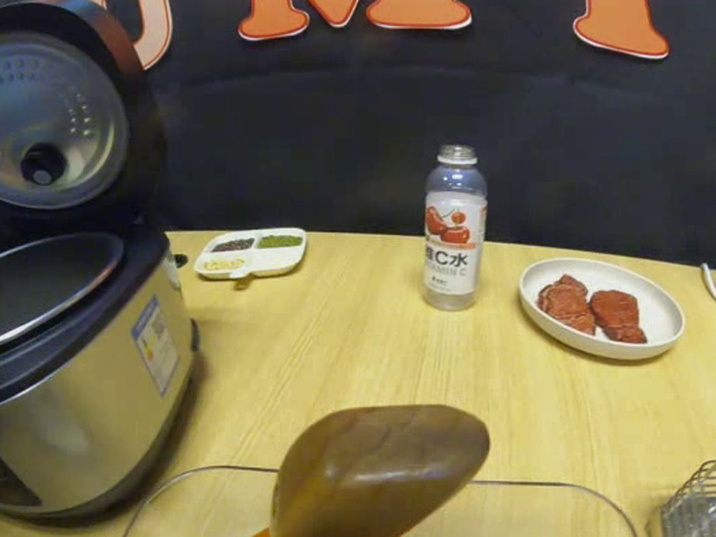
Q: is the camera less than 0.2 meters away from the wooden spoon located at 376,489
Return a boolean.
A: True
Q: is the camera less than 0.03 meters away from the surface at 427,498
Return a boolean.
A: False
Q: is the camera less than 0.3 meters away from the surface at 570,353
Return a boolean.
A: False
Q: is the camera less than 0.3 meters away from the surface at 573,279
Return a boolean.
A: False
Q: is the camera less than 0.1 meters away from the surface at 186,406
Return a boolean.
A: False
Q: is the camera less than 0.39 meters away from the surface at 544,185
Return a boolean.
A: False
